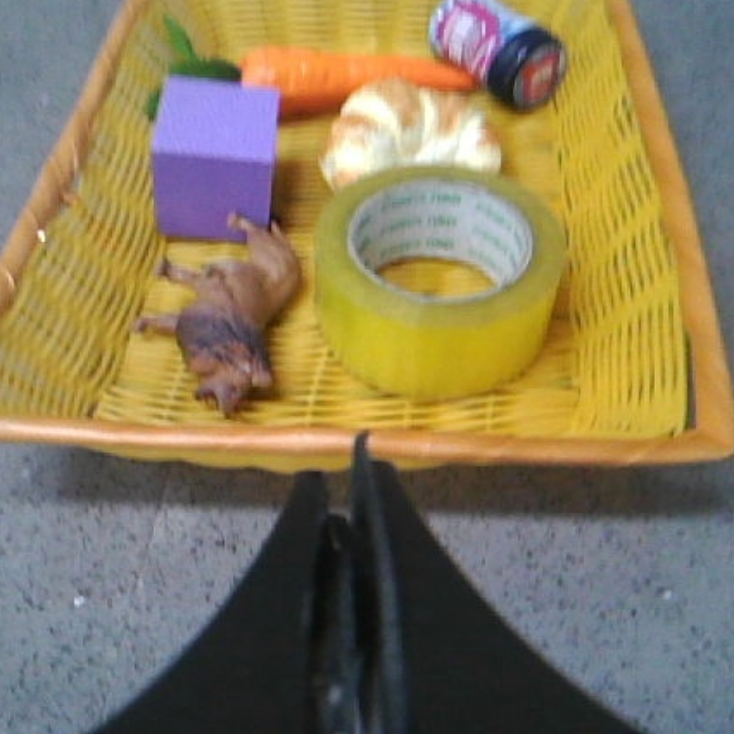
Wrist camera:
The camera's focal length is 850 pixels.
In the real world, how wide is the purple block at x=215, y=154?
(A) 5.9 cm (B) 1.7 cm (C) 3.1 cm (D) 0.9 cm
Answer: (A)
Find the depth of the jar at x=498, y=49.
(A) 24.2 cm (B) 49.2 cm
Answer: (B)
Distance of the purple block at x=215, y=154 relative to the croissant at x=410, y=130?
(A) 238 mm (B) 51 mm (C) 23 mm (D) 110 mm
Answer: (D)
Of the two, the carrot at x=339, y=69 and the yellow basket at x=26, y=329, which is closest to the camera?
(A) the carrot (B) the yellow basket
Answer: (B)
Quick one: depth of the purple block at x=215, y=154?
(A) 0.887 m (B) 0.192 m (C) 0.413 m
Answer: (C)
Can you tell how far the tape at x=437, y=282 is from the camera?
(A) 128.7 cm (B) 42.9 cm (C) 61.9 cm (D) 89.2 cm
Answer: (B)
